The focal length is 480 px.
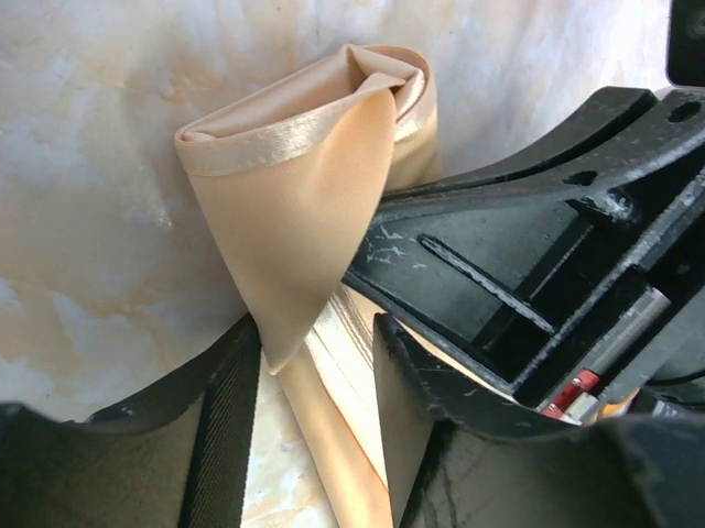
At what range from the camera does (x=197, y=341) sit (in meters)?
0.14

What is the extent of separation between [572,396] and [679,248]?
5.3cm

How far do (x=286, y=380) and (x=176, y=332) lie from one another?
0.05m

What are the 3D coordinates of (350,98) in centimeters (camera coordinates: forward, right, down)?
(11.6, -0.1, -4.0)

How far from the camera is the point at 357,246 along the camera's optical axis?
126mm

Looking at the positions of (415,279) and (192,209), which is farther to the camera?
(415,279)

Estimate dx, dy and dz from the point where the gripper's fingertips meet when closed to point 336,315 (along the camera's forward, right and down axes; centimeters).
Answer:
(1.6, 0.6, -0.2)

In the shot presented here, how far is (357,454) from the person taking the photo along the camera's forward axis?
196 mm

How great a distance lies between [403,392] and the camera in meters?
0.09

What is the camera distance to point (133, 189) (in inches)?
4.47

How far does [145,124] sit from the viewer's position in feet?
0.37

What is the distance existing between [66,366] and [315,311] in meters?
0.07

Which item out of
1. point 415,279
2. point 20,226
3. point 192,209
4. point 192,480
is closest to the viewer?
point 192,480

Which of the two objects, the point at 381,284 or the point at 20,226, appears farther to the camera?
the point at 381,284

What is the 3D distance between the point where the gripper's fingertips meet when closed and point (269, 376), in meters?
0.03

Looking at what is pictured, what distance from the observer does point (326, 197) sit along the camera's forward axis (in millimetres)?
119

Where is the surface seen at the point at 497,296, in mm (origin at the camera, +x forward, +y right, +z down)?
(147, 43, 10)

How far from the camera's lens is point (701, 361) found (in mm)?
162

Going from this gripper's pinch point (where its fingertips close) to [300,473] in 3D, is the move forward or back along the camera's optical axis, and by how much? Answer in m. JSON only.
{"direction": "forward", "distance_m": 0.039}

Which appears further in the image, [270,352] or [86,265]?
[270,352]

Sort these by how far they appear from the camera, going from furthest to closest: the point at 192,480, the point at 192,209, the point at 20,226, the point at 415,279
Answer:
the point at 415,279 > the point at 192,209 > the point at 20,226 > the point at 192,480

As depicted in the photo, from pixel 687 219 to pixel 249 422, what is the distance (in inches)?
5.17

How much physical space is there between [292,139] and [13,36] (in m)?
0.06

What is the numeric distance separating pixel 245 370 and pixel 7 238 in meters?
0.06

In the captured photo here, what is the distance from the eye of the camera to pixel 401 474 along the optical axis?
92mm

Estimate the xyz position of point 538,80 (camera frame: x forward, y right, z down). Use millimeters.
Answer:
(232, 88, -87)

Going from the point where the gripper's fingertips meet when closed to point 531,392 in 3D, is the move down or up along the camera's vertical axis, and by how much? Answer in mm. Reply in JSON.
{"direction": "down", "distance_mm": 19}
